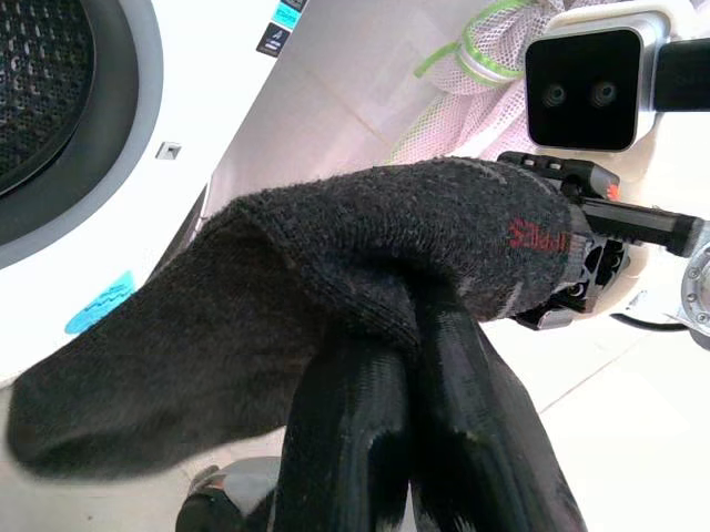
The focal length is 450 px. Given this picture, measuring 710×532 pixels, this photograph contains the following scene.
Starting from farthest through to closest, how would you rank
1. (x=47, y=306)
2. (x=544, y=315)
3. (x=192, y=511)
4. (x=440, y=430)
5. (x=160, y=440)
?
(x=47, y=306) > (x=192, y=511) > (x=544, y=315) > (x=160, y=440) > (x=440, y=430)

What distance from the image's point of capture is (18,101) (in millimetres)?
411

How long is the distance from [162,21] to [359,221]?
1.322 ft

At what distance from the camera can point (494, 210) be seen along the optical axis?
0.289 feet

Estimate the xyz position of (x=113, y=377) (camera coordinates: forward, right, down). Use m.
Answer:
(0.101, -0.055, 0.025)

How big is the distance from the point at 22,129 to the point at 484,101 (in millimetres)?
444

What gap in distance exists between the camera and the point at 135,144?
1.472 ft

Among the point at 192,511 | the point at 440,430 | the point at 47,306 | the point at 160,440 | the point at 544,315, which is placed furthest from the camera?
the point at 47,306

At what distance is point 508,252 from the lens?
0.094m

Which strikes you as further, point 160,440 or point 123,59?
point 123,59

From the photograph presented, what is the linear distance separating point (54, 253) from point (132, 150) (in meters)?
0.135

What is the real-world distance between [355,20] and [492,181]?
0.533 m

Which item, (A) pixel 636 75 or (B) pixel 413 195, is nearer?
(B) pixel 413 195

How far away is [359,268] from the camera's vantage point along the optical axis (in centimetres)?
7.1

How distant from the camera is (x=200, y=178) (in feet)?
1.843

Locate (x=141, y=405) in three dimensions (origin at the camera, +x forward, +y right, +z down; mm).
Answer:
(107, -52, 33)

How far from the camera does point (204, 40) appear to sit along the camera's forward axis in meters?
0.412

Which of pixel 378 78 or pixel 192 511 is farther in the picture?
pixel 378 78

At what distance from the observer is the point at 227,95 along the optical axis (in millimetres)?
493

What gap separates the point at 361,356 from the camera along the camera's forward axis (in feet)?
0.203

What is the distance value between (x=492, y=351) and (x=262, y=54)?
0.505 meters

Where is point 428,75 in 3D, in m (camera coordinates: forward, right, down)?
(0.478, 0.073, -0.201)

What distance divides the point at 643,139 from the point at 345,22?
0.484 metres
